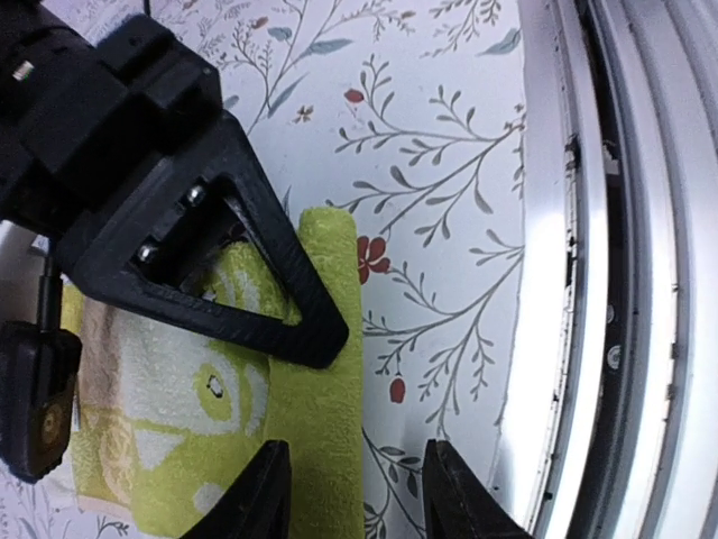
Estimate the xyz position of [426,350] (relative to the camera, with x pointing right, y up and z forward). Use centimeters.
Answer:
(2.4, -3.0, 12.7)

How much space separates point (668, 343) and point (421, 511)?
103 millimetres

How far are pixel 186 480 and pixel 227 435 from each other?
0.03m

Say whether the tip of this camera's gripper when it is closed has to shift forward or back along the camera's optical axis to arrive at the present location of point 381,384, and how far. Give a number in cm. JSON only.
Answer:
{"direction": "forward", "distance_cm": 3.5}

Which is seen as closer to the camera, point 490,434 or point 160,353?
point 490,434

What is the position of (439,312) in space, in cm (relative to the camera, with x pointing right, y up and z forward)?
(2.9, -1.7, 12.9)

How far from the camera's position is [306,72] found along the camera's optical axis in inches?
7.11

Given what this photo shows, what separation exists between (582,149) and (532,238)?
5.9 centimetres

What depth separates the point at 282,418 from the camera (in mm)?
112

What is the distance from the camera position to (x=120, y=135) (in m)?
0.08

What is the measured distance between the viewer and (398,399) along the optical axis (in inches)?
4.93

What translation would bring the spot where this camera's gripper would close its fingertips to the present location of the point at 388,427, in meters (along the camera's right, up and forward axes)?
(0.011, -0.004, 0.030)

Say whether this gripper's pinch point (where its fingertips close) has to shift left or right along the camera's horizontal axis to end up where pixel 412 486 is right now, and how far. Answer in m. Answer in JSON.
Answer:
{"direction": "right", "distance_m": 0.019}

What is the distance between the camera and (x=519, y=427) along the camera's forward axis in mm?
111

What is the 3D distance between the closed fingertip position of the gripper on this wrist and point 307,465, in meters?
0.02

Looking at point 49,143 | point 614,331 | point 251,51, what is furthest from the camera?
point 251,51

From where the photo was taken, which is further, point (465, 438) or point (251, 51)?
point (251, 51)

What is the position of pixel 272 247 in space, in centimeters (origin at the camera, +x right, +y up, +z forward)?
(-2.4, 0.5, 10.7)

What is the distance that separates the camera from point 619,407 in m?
0.12

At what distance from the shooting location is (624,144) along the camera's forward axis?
13.2cm

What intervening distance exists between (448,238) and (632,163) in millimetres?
86

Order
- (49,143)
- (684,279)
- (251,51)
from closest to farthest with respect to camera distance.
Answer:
(49,143), (684,279), (251,51)

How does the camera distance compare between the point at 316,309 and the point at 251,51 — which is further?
the point at 251,51

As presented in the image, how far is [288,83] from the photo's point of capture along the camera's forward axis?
18.2 cm

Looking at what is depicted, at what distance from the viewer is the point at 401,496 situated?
115mm

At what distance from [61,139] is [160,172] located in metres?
0.03

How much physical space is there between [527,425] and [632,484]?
4.6cm
